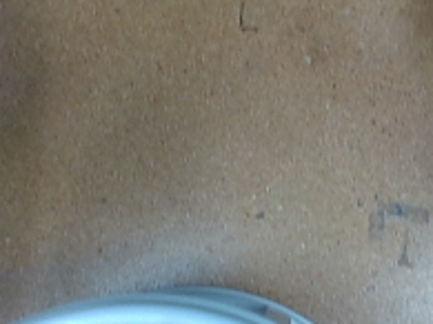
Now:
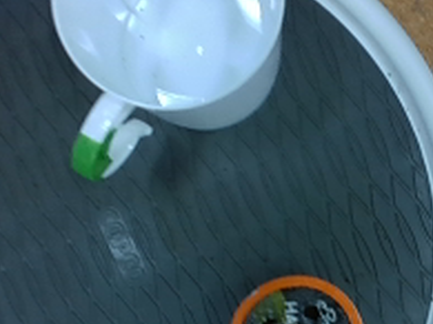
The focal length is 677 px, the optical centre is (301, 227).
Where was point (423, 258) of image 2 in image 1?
out of view
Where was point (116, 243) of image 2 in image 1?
out of view
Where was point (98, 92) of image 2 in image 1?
out of view
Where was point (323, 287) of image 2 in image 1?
out of view
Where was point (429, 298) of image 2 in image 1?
out of view
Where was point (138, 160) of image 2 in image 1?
out of view
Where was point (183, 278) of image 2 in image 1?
out of view
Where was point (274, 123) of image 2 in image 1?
out of view
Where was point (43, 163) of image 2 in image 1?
out of view
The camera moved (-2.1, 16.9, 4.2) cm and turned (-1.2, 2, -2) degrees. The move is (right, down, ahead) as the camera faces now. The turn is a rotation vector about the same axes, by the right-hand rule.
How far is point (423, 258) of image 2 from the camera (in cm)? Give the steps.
In image 1: out of view, so can't triangulate
Depth by eye ≈ 29.3 cm
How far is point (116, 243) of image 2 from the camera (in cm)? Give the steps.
In image 1: out of view, so can't triangulate
Depth by eye ≈ 29.4 cm
